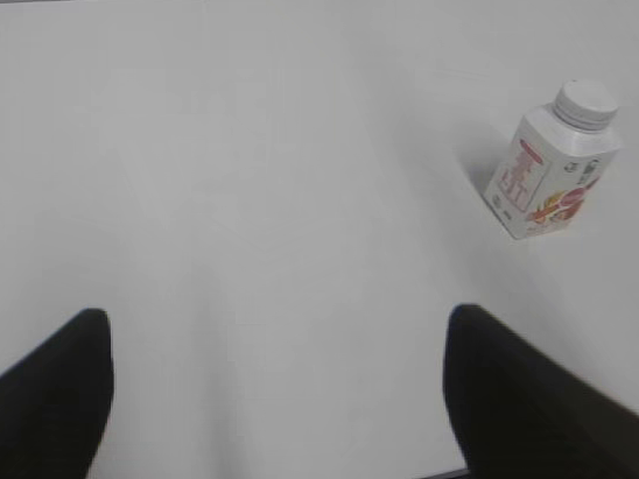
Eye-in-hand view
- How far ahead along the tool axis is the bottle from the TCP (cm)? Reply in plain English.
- Estimated 27.6cm.
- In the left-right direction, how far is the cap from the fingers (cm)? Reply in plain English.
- Roughly 20.6cm to the right for the cap.
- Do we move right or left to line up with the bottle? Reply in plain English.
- Right, that's it.
